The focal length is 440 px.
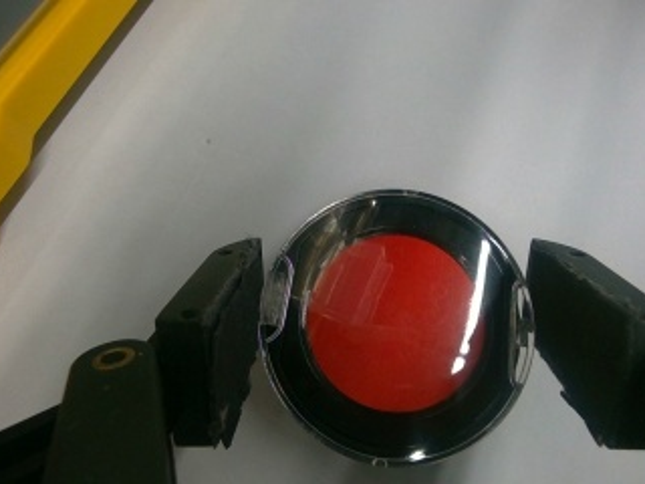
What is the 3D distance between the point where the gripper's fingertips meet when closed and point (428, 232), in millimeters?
27

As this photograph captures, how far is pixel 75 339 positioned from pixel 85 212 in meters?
0.039

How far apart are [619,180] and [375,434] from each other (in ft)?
0.405

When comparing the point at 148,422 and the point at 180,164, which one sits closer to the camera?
the point at 148,422

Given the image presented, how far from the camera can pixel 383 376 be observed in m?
0.080

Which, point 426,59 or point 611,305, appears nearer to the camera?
point 611,305

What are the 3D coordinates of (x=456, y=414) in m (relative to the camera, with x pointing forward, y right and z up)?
(0.077, 0.024, -0.031)

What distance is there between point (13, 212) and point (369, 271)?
120 mm

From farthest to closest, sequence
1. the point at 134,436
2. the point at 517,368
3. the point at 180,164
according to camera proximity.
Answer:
1. the point at 180,164
2. the point at 517,368
3. the point at 134,436

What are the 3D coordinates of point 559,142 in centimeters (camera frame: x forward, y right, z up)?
(14.6, 8.2, 3.5)

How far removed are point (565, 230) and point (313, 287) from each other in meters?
0.094

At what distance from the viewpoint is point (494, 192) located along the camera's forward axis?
14.0 cm

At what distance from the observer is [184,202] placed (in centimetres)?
14.3

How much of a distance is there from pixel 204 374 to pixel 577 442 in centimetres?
10.5

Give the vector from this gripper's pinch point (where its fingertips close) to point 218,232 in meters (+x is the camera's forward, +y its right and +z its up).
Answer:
(0.027, -0.051, 0.010)

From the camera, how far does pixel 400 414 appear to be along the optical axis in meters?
0.078

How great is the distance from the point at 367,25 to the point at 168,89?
0.078 metres

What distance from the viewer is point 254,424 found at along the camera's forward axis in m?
0.119

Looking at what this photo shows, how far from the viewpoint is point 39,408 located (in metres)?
0.121

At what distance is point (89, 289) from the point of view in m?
0.133

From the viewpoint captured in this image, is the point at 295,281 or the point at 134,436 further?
the point at 295,281

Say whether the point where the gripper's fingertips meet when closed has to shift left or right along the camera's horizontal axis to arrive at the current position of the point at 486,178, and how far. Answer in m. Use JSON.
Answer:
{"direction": "right", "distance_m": 0.036}

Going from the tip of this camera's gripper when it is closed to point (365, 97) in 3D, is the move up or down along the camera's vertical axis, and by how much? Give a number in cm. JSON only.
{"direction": "up", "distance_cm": 5.9}

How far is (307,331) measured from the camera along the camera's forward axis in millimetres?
83

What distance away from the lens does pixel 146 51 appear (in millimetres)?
165

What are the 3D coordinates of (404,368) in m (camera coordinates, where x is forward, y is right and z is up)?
(0.080, 0.015, -0.023)

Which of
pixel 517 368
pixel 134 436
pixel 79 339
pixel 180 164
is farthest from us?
pixel 180 164
